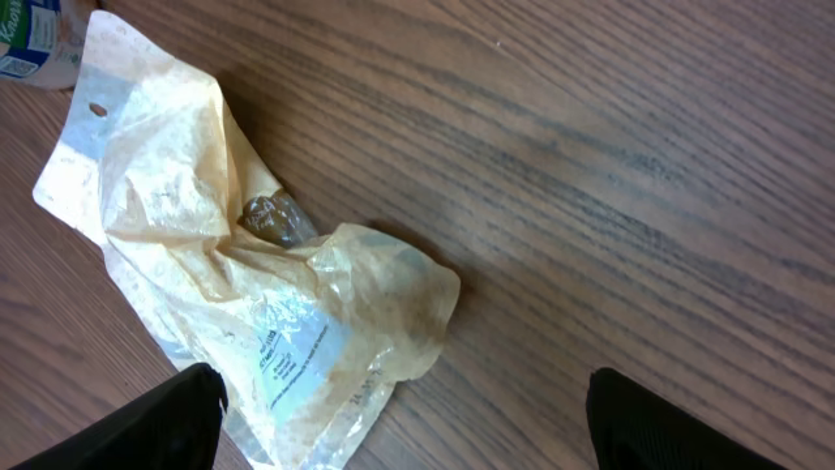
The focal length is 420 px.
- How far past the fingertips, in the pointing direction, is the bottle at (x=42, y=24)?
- about 16.4 centimetres
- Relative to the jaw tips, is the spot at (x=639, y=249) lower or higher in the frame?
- higher
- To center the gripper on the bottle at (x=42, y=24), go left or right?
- left
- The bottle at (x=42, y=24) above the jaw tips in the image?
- yes
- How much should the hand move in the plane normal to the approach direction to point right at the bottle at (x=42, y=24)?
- 18.9 centimetres left, 7.9 centimetres up
